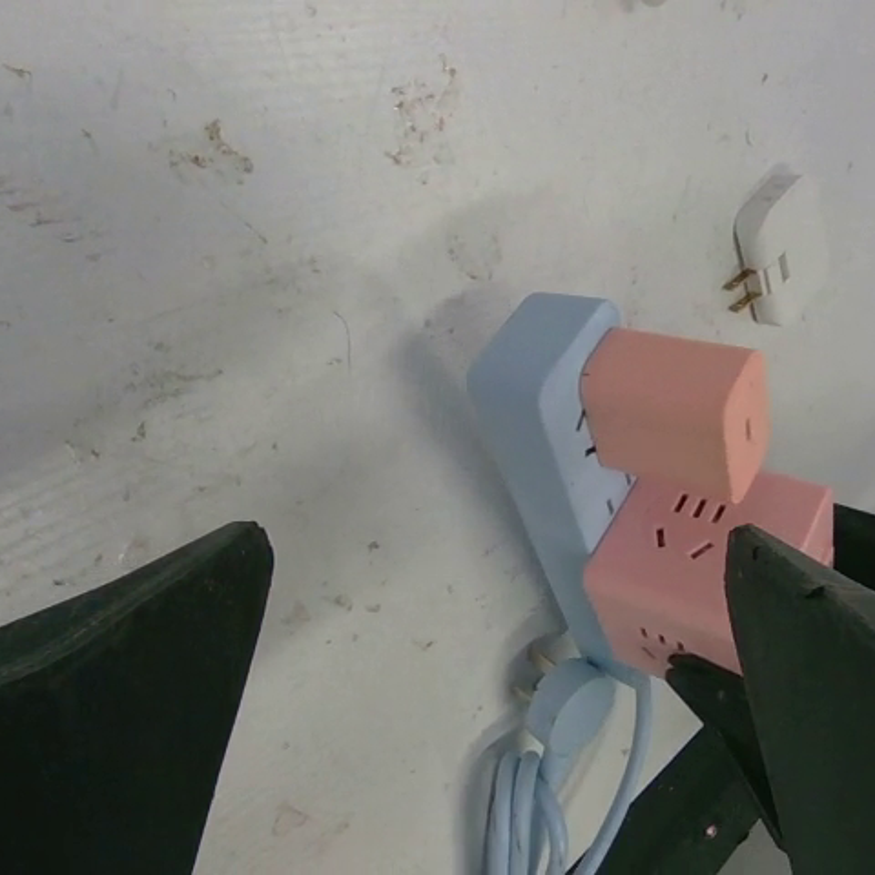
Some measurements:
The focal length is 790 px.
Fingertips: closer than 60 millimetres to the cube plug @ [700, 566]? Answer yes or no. No
